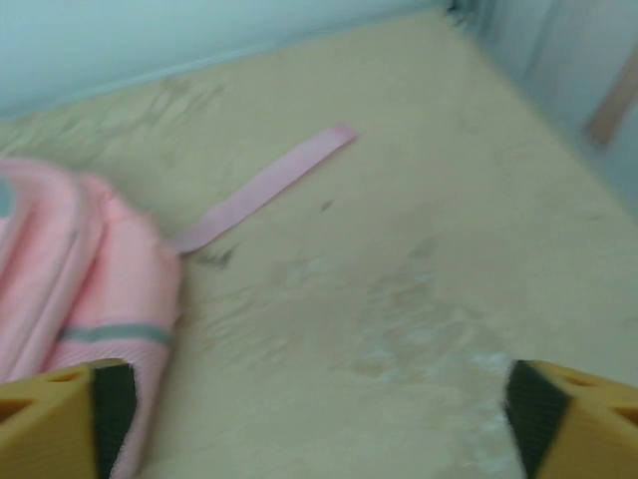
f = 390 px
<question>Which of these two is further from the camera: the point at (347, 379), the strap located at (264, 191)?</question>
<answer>the strap located at (264, 191)</answer>
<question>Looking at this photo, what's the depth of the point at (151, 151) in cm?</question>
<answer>39.2 centimetres</answer>
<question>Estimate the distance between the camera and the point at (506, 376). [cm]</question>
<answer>24.3 centimetres</answer>
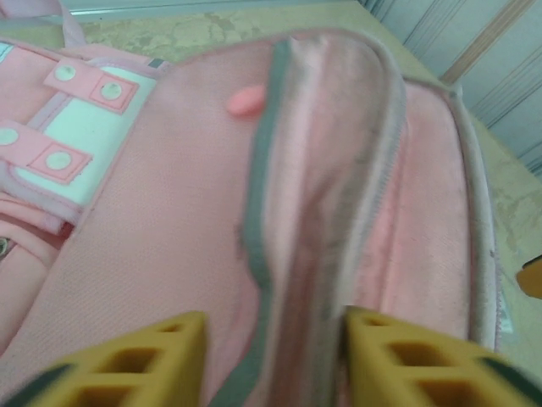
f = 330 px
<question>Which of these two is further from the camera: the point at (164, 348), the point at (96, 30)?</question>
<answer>the point at (96, 30)</answer>
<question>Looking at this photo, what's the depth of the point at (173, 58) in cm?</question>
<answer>40.9 centimetres</answer>
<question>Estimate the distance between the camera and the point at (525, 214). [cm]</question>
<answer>46.5 centimetres</answer>
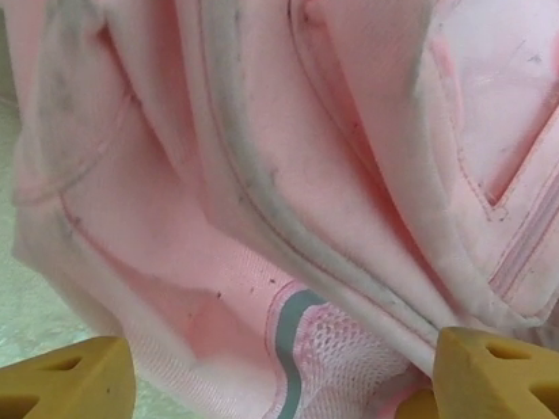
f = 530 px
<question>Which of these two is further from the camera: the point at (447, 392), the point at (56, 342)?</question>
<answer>the point at (56, 342)</answer>
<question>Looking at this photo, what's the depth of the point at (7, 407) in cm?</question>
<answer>7.5 centimetres</answer>
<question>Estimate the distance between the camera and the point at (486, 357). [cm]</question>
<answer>8.0 centimetres</answer>
